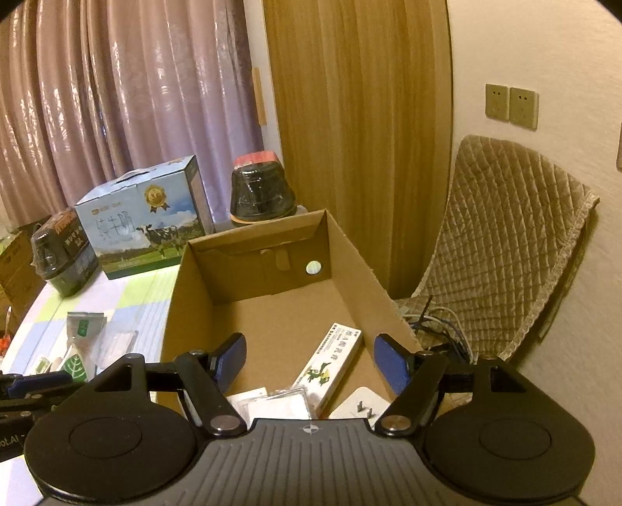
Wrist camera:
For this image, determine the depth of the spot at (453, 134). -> About 716 millimeters.
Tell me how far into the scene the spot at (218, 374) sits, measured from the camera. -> Estimated at 97 millimeters.
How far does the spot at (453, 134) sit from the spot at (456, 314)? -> Around 524 millimeters.
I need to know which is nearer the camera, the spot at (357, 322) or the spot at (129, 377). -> The spot at (129, 377) is nearer.
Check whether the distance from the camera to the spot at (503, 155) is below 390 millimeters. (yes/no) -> no
